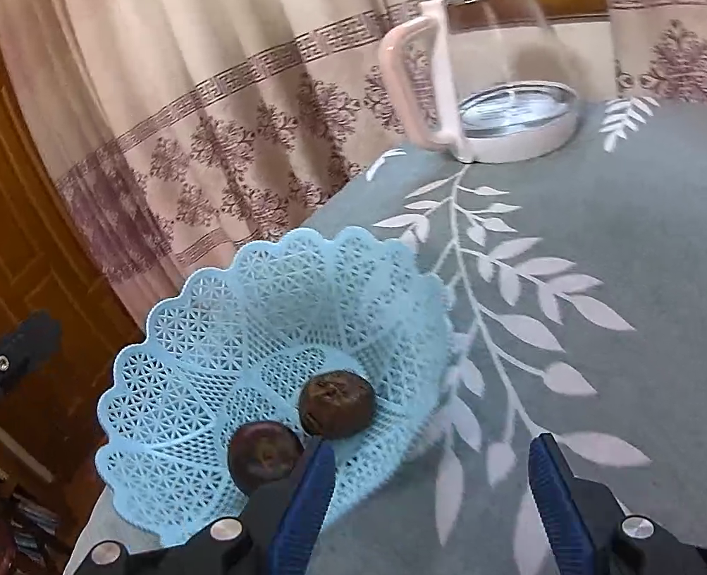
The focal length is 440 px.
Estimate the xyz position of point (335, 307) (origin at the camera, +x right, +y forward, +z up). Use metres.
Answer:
(-0.012, 0.288, -0.013)

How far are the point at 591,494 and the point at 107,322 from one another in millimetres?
1902

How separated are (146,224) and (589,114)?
1.338 metres

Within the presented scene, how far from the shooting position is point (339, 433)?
215 millimetres

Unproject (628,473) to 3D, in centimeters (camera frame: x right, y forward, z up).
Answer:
(11.6, 14.6, -7.9)

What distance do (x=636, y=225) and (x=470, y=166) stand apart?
19.1 cm

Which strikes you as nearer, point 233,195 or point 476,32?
point 476,32

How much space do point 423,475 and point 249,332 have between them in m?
0.163

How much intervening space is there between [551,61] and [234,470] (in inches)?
17.88

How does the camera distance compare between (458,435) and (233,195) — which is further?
(233,195)

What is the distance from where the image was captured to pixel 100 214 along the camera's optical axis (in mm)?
1279

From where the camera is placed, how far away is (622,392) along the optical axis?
6.91 inches

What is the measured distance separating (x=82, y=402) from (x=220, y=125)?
1.402m

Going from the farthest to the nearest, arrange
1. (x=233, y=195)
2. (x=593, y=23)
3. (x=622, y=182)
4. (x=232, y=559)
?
(x=233, y=195) → (x=593, y=23) → (x=622, y=182) → (x=232, y=559)

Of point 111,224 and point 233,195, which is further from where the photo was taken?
point 111,224

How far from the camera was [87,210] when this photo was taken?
1276 millimetres

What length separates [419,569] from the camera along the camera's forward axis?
155 millimetres

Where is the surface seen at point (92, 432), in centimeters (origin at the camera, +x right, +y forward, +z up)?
(-115.8, 155.5, -56.9)

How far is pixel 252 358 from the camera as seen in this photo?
294 mm

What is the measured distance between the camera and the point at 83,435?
1519 millimetres

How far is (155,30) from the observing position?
0.800 meters

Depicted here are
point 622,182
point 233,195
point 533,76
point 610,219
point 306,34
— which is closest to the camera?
point 610,219

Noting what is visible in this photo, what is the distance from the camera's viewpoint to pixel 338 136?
2.349ft
